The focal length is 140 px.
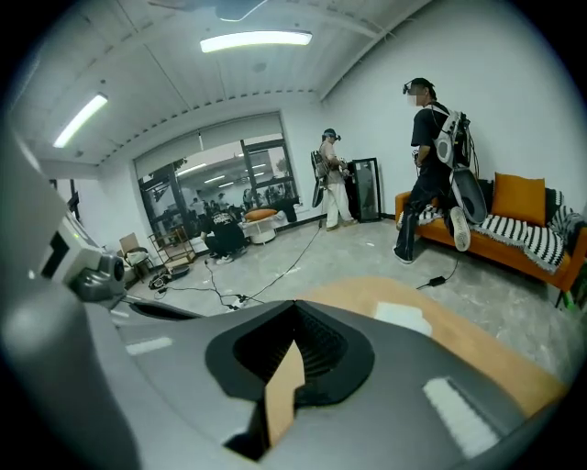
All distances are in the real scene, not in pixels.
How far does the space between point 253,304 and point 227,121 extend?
124.39 inches

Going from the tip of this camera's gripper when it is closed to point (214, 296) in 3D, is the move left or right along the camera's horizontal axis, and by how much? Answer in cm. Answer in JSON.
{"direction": "left", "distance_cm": 79.2}

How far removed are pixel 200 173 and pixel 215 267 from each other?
1.90 metres

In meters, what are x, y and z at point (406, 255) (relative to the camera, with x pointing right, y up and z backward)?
(0.926, -0.212, -0.956)

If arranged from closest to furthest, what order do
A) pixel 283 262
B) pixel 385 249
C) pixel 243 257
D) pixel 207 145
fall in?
pixel 385 249 < pixel 283 262 < pixel 243 257 < pixel 207 145

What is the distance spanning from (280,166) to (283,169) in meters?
0.10

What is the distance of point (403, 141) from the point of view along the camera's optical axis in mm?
1285

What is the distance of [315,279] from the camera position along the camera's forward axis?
111.6 cm

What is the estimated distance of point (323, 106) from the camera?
234.6 cm

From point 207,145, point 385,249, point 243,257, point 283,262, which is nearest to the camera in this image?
point 385,249

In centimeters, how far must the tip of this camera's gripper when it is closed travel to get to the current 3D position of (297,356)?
24.1

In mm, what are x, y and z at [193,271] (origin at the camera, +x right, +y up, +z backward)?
(-1575, -637, -1804)

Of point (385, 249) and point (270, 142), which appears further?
point (270, 142)

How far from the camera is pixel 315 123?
241.1cm

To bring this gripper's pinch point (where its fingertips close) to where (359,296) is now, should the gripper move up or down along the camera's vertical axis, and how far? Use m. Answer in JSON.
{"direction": "down", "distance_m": 0.128}

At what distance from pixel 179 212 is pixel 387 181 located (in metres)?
3.85

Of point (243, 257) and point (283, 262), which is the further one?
point (243, 257)

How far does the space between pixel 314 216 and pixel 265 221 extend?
1.04 metres

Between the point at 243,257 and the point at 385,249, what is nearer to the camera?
the point at 385,249

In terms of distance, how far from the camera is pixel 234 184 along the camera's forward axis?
2.56m

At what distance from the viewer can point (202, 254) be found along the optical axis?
242.4 cm

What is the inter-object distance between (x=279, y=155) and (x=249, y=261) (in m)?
2.19

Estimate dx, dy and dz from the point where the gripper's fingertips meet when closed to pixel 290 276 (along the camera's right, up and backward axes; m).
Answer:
(-0.043, -0.379, -1.131)

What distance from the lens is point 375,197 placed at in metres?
1.96

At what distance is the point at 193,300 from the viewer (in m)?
1.12

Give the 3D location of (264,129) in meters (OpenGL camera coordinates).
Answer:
(-0.634, 2.050, -2.415)

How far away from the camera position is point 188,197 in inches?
92.48
